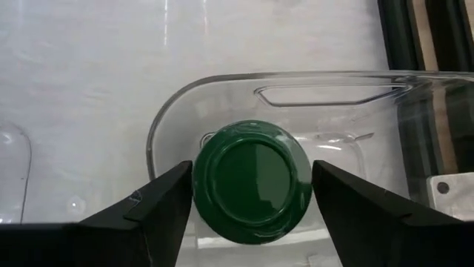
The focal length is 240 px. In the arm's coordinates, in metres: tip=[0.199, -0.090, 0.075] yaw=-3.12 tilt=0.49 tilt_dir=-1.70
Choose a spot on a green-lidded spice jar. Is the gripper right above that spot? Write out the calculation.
Green-lidded spice jar: at (250, 192)
Where the gripper would land: (258, 174)
Offset right in the image ≈ -0.006 m
Offset up in the image ≈ -0.006 m
Image right, in the arm's axes = (cos(yaw), sin(yaw)) = (cos(-3.12), sin(-3.12)) = (-1.000, -0.022)
Image up, in the arm's axes = (-sin(yaw), cos(yaw)) = (0.022, -1.000)
Move = offset right · image right + offset up · image up = -0.006 · (-1.000, -0.022) + (-0.006) · (0.022, -1.000) = (0.006, 0.006) m
Target = tip + move = (0.199, -0.090) + (0.006, 0.006) = (0.205, -0.084) m
Distance to move = √(0.006² + 0.006²) = 0.008 m
Lined up (within 0.02 m)? 0.008 < 0.02, so yes
